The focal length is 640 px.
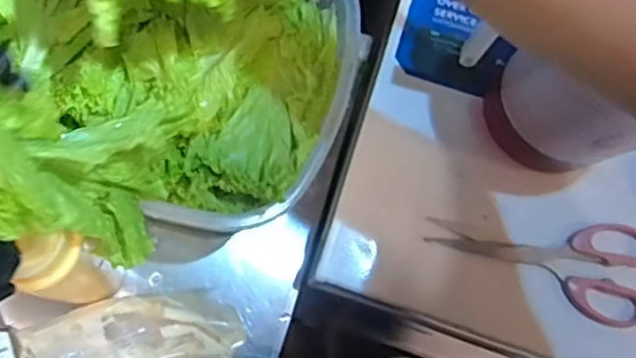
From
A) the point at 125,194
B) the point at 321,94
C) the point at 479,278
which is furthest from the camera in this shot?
the point at 479,278

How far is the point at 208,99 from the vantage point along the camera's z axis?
1.433ft

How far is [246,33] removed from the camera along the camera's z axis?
47.4 cm

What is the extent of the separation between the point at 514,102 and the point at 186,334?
1.102 ft

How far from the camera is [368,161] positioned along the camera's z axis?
60.0 cm

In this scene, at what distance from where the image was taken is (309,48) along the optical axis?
21.09 inches

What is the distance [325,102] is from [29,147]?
256mm

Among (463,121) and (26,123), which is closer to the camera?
(26,123)

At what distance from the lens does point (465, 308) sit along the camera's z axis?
1.931 feet

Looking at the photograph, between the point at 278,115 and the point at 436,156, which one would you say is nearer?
the point at 278,115

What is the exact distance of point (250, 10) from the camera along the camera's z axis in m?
0.48

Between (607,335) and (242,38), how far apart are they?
1.312 feet

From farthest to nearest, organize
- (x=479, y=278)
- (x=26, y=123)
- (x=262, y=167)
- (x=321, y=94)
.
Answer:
(x=479, y=278)
(x=321, y=94)
(x=262, y=167)
(x=26, y=123)

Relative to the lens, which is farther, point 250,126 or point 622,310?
point 622,310

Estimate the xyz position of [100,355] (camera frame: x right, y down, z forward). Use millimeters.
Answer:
(-189, 153, 539)

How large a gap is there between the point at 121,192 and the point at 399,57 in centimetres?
33.2

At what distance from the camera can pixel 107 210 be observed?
383 mm

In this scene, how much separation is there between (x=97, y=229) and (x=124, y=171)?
0.04 meters

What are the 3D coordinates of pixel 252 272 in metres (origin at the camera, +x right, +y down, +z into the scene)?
(-0.065, 0.088, 0.609)

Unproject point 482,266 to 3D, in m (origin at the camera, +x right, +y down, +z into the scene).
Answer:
(0.139, 0.075, 0.593)

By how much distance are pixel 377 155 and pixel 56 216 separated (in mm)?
345

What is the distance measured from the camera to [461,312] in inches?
23.11

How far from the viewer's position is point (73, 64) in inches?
16.96
